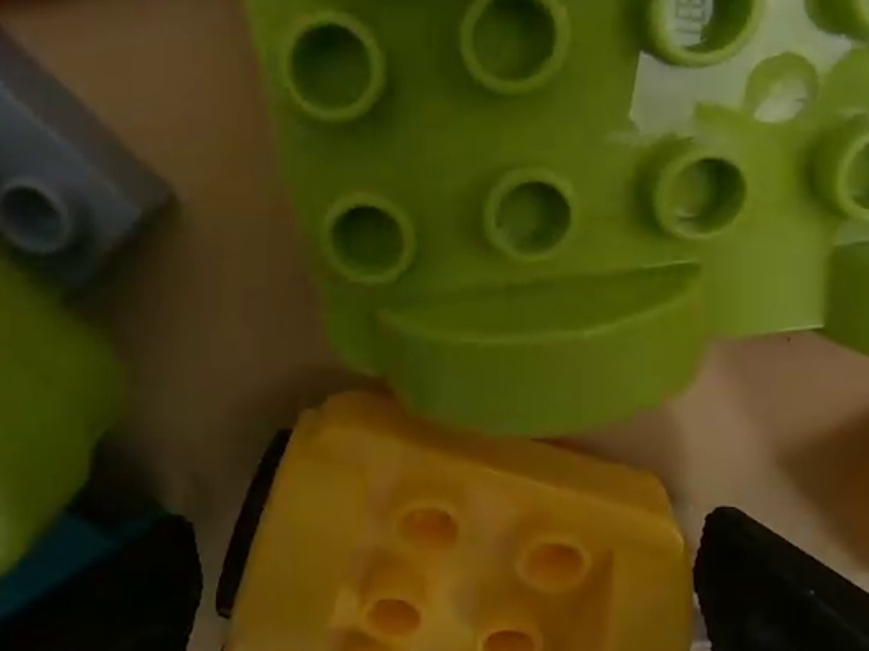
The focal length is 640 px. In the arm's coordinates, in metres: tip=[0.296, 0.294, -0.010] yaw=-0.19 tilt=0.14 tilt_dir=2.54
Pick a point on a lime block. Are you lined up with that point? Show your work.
Lime block: at (7, 393)
Going straight down, the gripper lands at: (449, 548)
Gap right in the picture ≈ -0.041 m
Gap up in the picture ≈ 0.037 m
Picture right, in the arm's axes = (cos(yaw), sin(yaw)) = (cos(-0.19), sin(-0.19)) = (0.982, -0.189)
Picture up, in the arm's axes = (-sin(yaw), cos(yaw)) = (0.189, 0.982)
Move = gap right · picture right + gap up · picture up = -0.041 · (0.982, -0.189) + 0.037 · (0.189, 0.982) = (-0.033, 0.044) m
Target = tip + move = (0.296, 0.294) + (-0.033, 0.044) = (0.263, 0.338) m
Length of the move = √((-0.033)² + 0.044²) = 0.055 m
Lined up (within 0.02 m)? 0.055 ≥ 0.02, so no
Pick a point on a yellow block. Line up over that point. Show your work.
Yellow block: at (621, 589)
Going straight down, the gripper lands at: (449, 548)
Gap right in the picture ≈ 0.024 m
Gap up in the picture ≈ 0.004 m
Picture right, in the arm's axes = (cos(yaw), sin(yaw)) = (cos(-0.19), sin(-0.19)) = (0.982, -0.189)
Picture up, in the arm's axes = (-sin(yaw), cos(yaw)) = (0.189, 0.982)
Move = gap right · picture right + gap up · picture up = 0.024 · (0.982, -0.189) + 0.004 · (0.189, 0.982) = (0.024, -0.001) m
Target = tip + move = (0.296, 0.294) + (0.024, -0.001) = (0.320, 0.293) m
Length of the move = √(0.024² + (-0.001)²) = 0.024 m
Lined up to begin with (within 0.02 m)? 0.024 ≥ 0.02, so no
